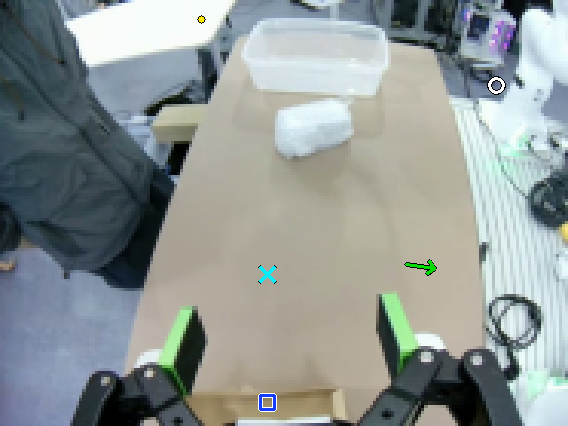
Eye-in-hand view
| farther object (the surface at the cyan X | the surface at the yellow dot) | The surface at the yellow dot. |
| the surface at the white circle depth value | 2.105 m. |
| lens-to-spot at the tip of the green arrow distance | 0.514 m. |
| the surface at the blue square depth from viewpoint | 0.437 m. |
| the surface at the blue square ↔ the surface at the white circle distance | 2.784 m. |
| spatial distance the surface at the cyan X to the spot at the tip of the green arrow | 0.287 m. |
